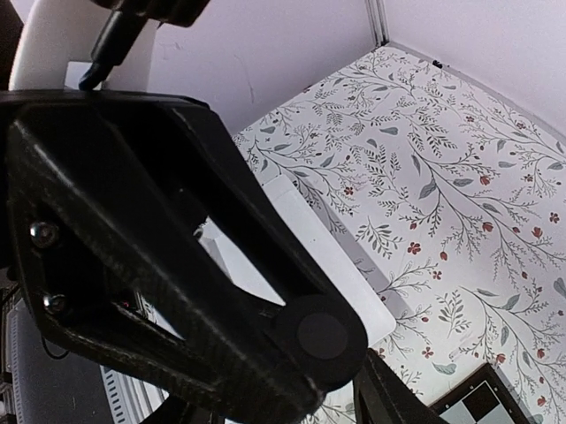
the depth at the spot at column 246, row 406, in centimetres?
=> 4.6 cm.
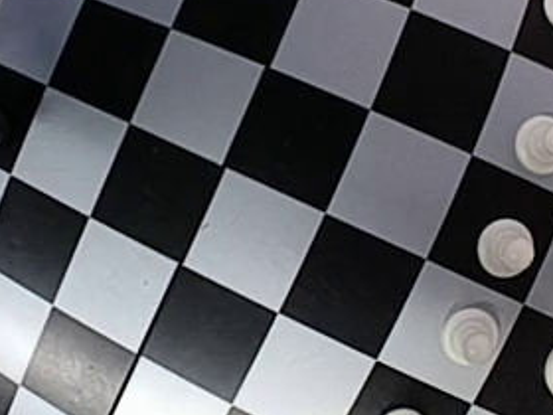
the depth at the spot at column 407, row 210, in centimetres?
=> 18.7 cm.
